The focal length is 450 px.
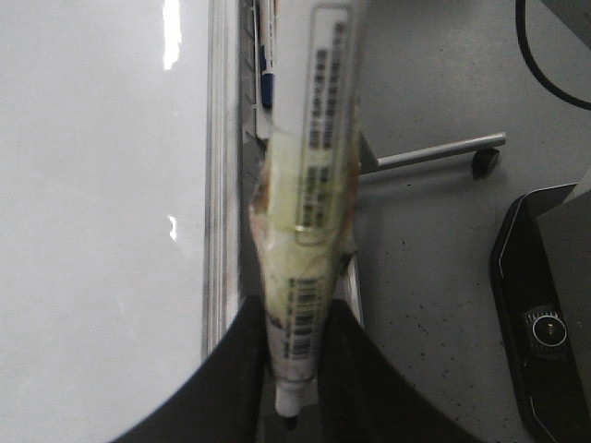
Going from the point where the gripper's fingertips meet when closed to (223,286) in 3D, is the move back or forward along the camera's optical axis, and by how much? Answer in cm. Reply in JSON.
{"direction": "forward", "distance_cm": 10.8}

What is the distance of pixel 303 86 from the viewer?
68 millimetres

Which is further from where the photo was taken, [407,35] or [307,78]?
[407,35]

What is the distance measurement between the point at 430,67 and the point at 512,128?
28.7 centimetres

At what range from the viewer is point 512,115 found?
3.247 feet

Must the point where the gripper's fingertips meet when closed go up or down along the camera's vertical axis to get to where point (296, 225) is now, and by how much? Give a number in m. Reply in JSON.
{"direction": "up", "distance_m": 0.029}

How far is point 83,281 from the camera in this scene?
0.665 ft

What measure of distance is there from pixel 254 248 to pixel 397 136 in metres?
0.890

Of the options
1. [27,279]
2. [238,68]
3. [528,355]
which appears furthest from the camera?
[528,355]

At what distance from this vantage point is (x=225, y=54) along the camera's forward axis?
272 mm

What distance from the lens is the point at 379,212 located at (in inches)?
37.89

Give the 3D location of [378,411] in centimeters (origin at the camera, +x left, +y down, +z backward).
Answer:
(-1.2, 3.1, -6.9)

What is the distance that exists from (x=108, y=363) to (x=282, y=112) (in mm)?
168

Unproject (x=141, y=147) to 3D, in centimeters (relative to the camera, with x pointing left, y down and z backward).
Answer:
(7.9, -2.9, -23.4)

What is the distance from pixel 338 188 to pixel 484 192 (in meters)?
0.946

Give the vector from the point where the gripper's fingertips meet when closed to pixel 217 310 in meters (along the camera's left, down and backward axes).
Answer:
(0.037, 0.019, -0.103)

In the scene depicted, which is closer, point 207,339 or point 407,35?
point 207,339

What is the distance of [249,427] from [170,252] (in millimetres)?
162

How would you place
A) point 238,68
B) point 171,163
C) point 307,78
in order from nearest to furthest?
point 307,78 → point 171,163 → point 238,68

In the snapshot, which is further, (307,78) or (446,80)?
(446,80)

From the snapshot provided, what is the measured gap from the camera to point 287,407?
10.9cm

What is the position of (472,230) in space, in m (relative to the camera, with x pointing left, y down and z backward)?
(-0.362, 0.056, -0.941)

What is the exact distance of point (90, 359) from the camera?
0.634 feet

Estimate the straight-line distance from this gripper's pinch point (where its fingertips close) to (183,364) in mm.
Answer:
110

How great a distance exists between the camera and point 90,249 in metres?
0.208

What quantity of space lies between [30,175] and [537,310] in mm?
878

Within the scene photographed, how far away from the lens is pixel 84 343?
0.638ft
